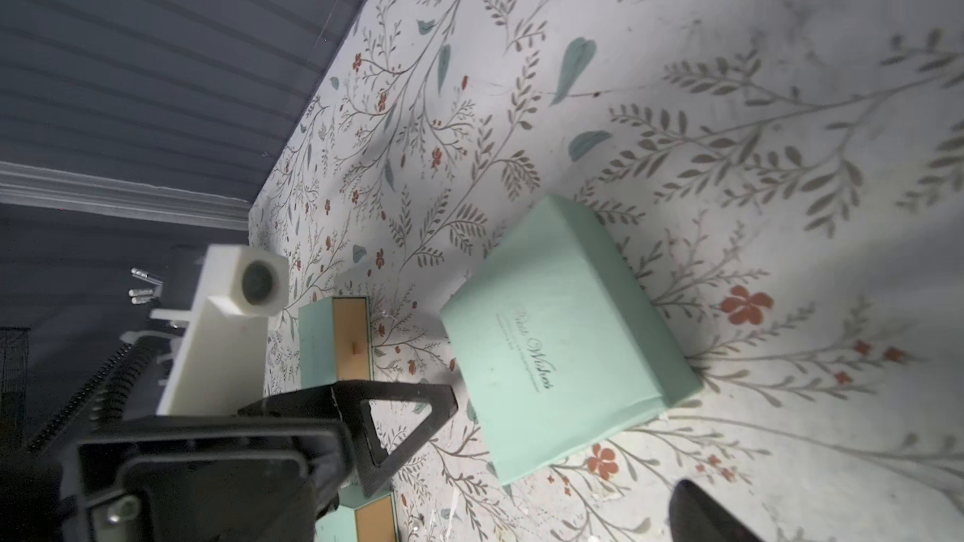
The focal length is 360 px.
To center the tan insert at column 374, row 518 on the tool axis, the gripper moves 0.102 m left and 0.198 m down.
The gripper is lined up with the box at column 572, row 363 once it moves 0.030 m right and 0.001 m up.
To be level with the tan insert at column 374, row 518, the gripper must still advance 0.125 m.
